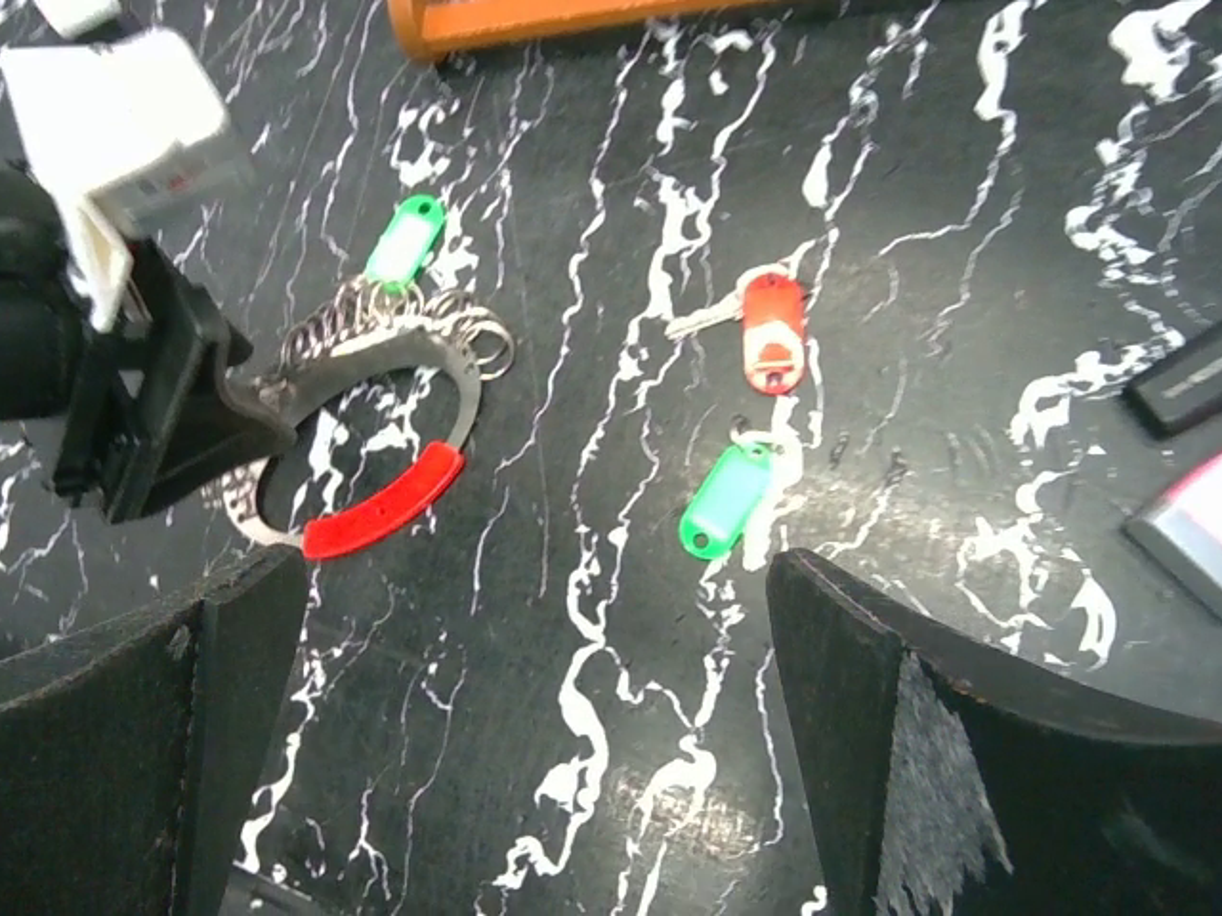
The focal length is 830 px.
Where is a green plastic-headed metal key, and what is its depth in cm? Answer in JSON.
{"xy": [415, 229], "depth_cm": 37.7}
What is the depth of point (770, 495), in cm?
31.4
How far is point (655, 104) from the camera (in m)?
0.361
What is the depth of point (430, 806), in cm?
32.7
